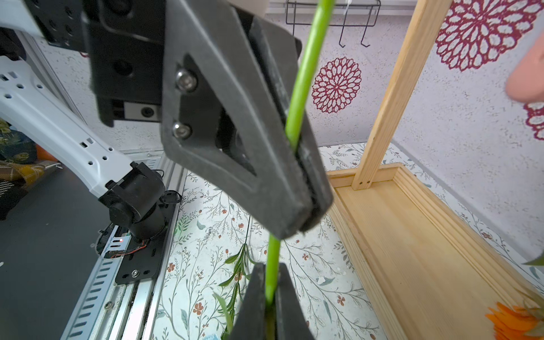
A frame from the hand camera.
Q: What distance separates the spot at pixel (148, 245) from the camera?
A: Somewhere near 38.5 cm.
Q: What distance separates the spot at pixel (60, 312) from the camera?
A: Somewhere near 30.9 cm.
Q: What distance separates the spot at pixel (384, 218) from the camera?
A: Somewhere near 44.4 cm.
Q: What distance separates the spot at pixel (478, 74) from the camera?
A: Somewhere near 46.7 cm.
Q: What distance separates the spot at pixel (483, 199) from the camera?
A: Somewhere near 48.2 cm.
Q: What distance separates the spot at pixel (115, 153) from the camera?
A: Somewhere near 31.0 cm.
Q: Tell me the distance from the camera to the spot at pixel (166, 199).
A: I'd estimate 47.1 cm.
